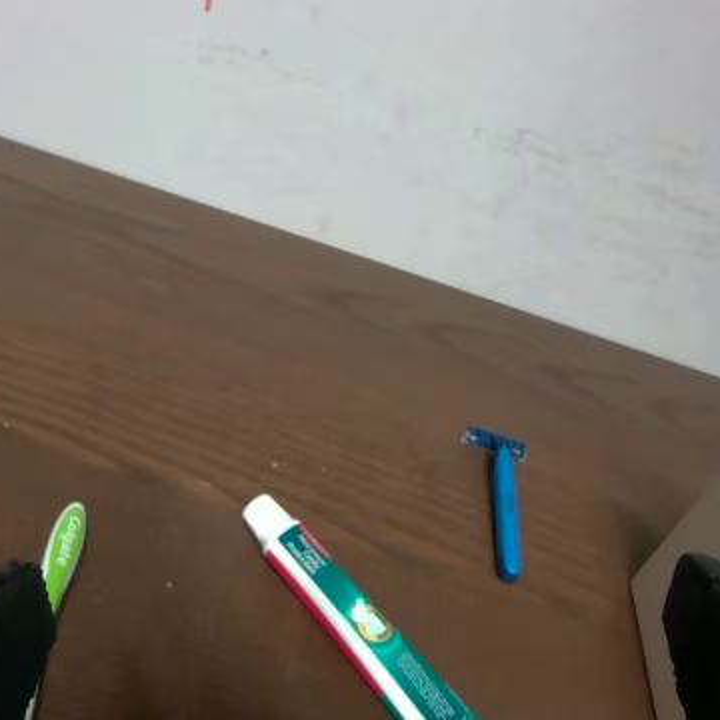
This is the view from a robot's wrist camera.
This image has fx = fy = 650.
Question: If the image were rotated by four quarter turns, would the blue razor seen at (509, 449) sit on the left or right?
1. left
2. right
Answer: 2

Question: For a viewer looking at a mirror reflection of this photo, which item sits on the right-hand side, the blue razor seen at (509, 449) or the toothpaste tube seen at (399, 673)?
1. the blue razor
2. the toothpaste tube
Answer: 2

Question: Sorting objects by depth in ascending order, with depth measured from the camera, which comes first, the toothpaste tube seen at (399, 673) or the blue razor seen at (509, 449)?
1. the blue razor
2. the toothpaste tube
Answer: 2

Question: A rangefinder aimed at the toothpaste tube seen at (399, 673) accidentally measured the blue razor seen at (509, 449) instead. Is the resulting reading for the toothpaste tube seen at (399, 673) too high or too low?
1. too low
2. too high
Answer: 2

